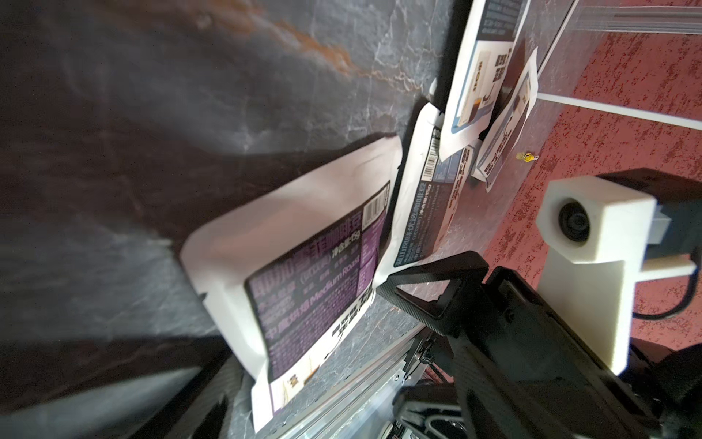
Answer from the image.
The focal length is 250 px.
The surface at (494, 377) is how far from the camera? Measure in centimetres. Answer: 7.4 cm
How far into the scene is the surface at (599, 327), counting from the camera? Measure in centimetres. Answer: 12.2 cm
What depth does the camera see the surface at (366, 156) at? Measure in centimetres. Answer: 10.3 cm
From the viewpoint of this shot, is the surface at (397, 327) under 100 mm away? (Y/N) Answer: N
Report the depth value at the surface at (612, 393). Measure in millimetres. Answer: 114 mm
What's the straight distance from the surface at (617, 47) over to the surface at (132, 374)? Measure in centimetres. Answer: 98.7 cm
